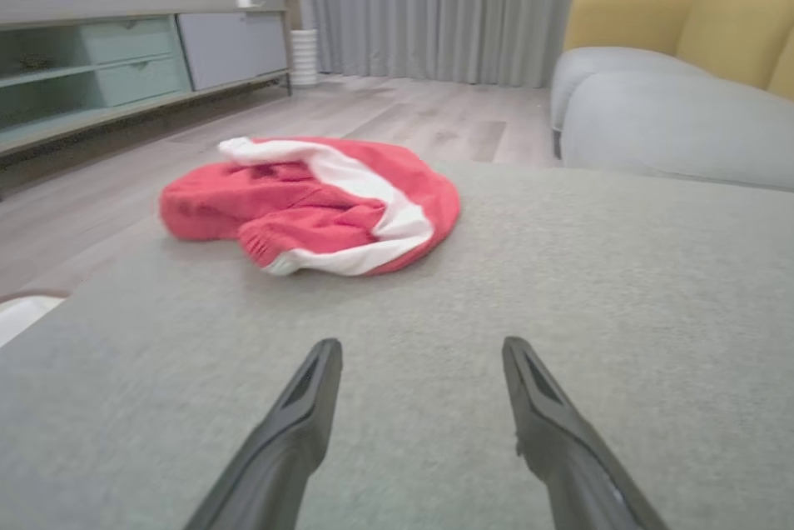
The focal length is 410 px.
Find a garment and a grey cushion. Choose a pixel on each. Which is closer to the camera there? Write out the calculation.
Garment: at (329, 211), depth ≈ 27.0 cm
Grey cushion: at (669, 126), depth ≈ 68.4 cm
Compare the depths: 27.0 < 68.4
Closer to the camera: garment
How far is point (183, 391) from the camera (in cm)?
18.8
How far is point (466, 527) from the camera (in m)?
0.142
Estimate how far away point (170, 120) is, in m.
2.129
